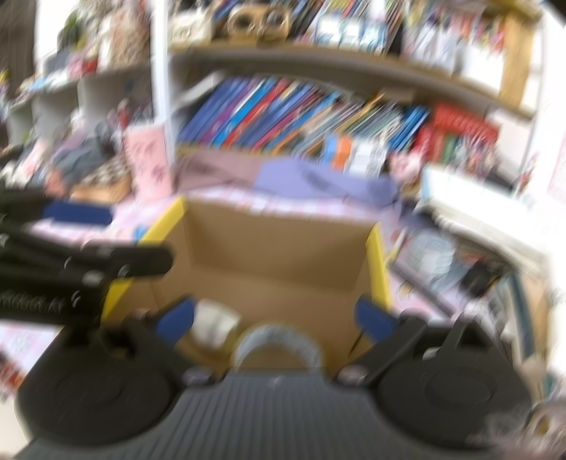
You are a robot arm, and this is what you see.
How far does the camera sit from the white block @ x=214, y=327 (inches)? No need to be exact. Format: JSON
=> {"result_in": 10}
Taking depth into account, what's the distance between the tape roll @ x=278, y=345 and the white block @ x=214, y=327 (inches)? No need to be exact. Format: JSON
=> {"result_in": 3}
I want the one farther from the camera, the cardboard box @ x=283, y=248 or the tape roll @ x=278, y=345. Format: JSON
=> {"result": "cardboard box"}
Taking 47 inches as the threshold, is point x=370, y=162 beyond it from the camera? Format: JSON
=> {"result": false}
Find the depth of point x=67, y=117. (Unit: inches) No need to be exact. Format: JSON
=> {"result_in": 34}
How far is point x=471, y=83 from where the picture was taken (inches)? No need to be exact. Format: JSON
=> {"result_in": 14}
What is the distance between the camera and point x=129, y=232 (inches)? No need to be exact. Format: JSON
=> {"result_in": 16}
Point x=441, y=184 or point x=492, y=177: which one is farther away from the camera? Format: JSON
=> {"result": "point x=492, y=177"}
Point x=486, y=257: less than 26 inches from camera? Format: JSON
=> {"result": true}
